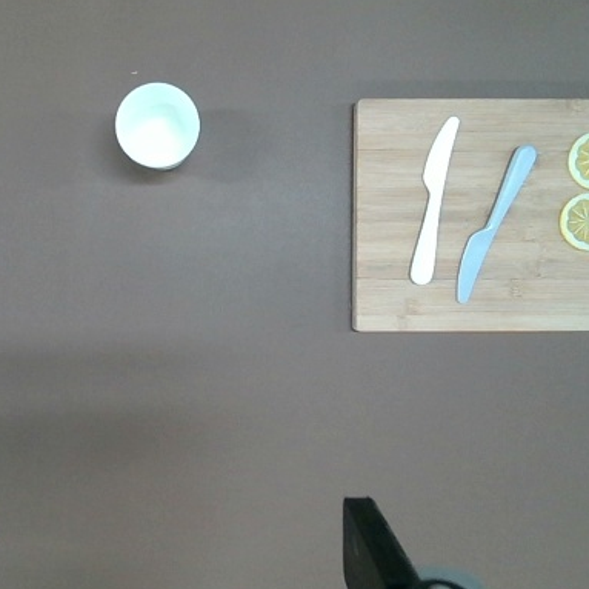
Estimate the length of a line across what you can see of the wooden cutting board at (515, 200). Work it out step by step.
Real size ≈ 23.6 cm
Opposite edges: (515, 100), (515, 329)
Size in the image = 329 − 100 = 229 px
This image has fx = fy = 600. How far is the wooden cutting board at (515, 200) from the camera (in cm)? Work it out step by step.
Distance = focal length × real size ÷ size in the image = 600 × 23.6 ÷ 229 = 61.8 cm
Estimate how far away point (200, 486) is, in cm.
63.9
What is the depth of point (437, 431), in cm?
63.6
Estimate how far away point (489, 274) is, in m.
0.614
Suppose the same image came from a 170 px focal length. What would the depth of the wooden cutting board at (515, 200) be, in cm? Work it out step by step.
Distance = focal length × real size ÷ size in the image = 170 × 23.6 ÷ 229 = 17.5 cm
